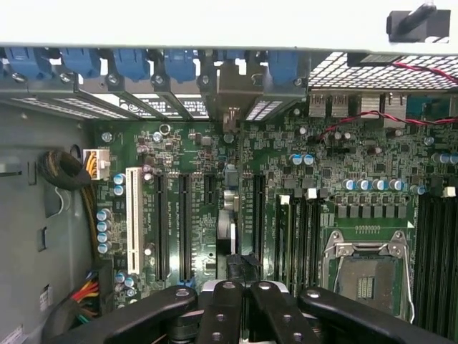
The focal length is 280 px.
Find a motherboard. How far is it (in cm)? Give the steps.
Location: (322, 206)
Edges: (98, 198), (418, 214)
Apparent span = sqrt((418 - 98)^2 + (214 - 198)^2) = 320 px
Physical span: about 27.4 cm
Distance = focal length * physical span / apparent span = 280 * 27.4 / 320 = 24.0 cm
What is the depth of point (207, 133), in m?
0.23
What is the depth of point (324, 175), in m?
0.24
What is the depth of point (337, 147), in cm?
23.5
